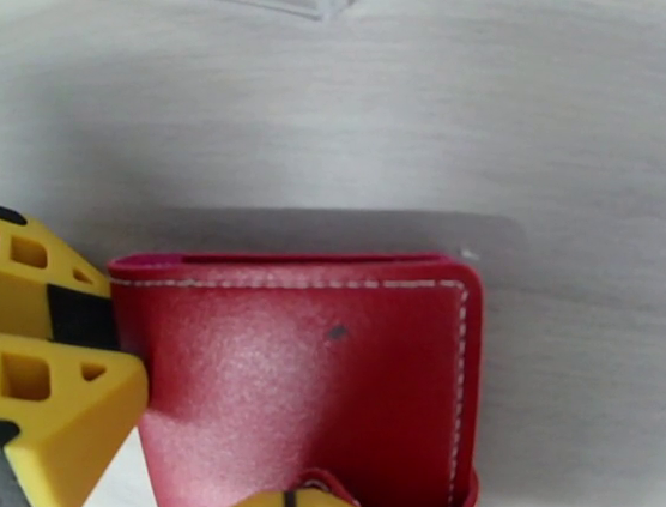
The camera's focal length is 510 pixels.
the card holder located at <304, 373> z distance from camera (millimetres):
86
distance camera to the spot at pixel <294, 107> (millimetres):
91
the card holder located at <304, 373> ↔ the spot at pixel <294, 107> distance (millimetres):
48
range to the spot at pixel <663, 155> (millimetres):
71
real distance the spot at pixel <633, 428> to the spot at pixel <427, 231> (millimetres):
59
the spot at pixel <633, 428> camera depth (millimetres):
82
